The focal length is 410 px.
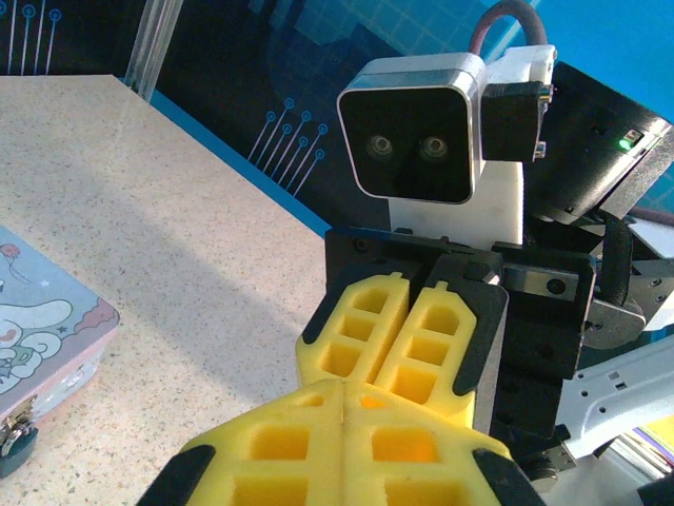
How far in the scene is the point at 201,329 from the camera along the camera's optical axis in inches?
17.06

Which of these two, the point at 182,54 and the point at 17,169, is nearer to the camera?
the point at 17,169

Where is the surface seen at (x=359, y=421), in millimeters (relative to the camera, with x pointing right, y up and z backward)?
(4, -29, -70)

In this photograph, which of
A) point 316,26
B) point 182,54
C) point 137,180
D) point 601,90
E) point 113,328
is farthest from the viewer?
point 182,54

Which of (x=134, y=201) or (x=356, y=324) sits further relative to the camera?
(x=134, y=201)

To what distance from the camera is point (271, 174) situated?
0.768m

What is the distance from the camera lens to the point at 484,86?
11.9 cm

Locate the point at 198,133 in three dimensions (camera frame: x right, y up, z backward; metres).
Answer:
(-0.259, 0.223, -0.764)

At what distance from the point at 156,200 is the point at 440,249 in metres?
0.486

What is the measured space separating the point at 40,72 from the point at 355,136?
70.1cm

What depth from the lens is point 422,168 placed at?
133 mm

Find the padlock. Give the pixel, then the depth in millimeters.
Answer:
(16, 450), 257 millimeters

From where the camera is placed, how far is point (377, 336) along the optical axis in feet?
0.395

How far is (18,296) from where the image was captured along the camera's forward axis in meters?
0.278

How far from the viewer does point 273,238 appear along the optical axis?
62.1 centimetres

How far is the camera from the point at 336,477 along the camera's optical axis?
0.057 m

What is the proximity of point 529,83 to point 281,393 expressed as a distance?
0.386 metres
